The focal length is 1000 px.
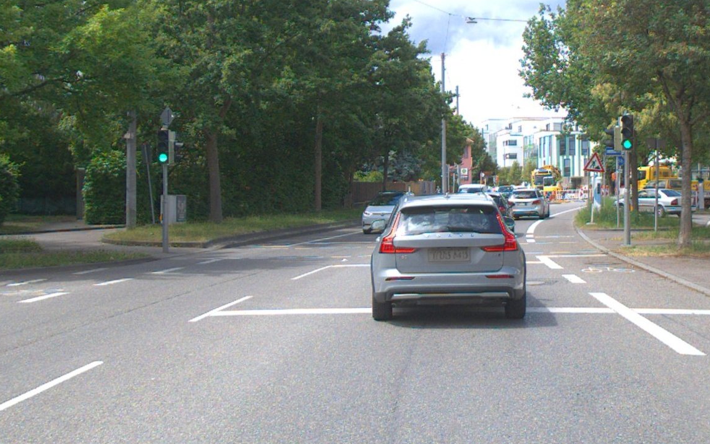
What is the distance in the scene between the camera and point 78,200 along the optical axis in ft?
170

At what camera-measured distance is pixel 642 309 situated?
1276 cm

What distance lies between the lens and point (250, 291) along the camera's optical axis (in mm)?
16444

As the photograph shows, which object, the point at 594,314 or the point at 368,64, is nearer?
the point at 594,314

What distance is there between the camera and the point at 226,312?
1361 cm

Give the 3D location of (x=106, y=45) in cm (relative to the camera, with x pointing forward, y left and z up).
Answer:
(2186, 537, 364)

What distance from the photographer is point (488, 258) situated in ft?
36.3

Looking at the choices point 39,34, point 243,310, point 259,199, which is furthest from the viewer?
point 259,199

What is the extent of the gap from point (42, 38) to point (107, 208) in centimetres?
2006

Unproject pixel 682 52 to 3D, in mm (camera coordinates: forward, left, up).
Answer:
(19830, -6649, 3282)

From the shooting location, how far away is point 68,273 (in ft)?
72.2

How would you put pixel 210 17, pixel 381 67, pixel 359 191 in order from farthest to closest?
1. pixel 359 191
2. pixel 381 67
3. pixel 210 17

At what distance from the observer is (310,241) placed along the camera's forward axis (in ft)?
110

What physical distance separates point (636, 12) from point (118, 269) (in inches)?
495

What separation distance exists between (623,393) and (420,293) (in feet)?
12.2

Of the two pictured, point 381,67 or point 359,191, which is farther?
point 359,191

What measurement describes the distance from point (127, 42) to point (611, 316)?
1350 centimetres

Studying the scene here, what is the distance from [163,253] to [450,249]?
60.1 feet

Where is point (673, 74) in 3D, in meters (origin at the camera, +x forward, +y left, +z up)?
(20.71, -6.76, 2.99)

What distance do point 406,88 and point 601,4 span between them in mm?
26271

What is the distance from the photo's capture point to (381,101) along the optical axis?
47393 mm

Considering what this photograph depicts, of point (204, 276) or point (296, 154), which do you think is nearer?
point (204, 276)

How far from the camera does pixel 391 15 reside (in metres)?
46.8
